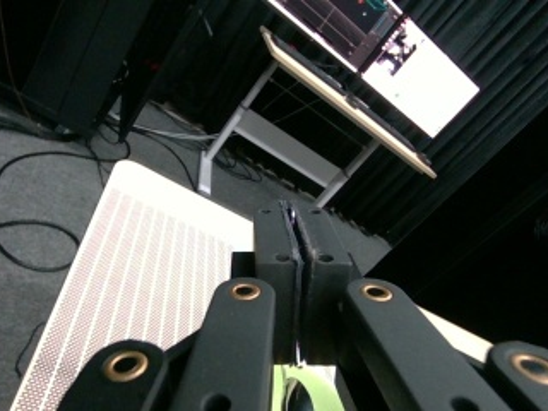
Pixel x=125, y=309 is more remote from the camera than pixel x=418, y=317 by 21.8 cm.
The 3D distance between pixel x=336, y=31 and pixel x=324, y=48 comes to 9.4 cm.
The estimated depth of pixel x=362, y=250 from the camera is 263.0 cm.
